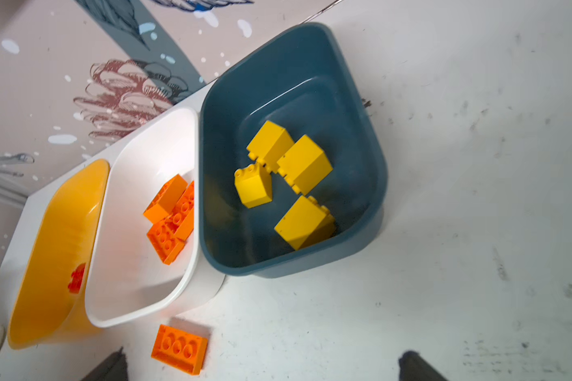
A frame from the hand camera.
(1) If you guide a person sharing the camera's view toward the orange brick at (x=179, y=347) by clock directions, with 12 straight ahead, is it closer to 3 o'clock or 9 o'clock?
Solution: 9 o'clock
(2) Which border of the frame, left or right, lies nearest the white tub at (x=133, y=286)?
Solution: Left
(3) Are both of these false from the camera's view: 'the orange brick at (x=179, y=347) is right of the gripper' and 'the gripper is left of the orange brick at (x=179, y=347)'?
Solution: Yes
